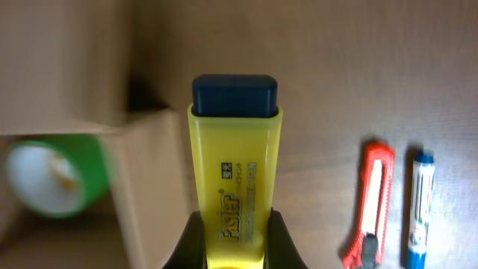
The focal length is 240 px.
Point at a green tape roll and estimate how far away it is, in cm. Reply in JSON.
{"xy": [55, 164], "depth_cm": 29.5}
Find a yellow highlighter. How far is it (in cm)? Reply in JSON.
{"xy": [234, 113], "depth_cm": 6.4}
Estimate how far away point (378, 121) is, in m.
0.227
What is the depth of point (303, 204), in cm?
26.3
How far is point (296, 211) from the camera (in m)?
0.267
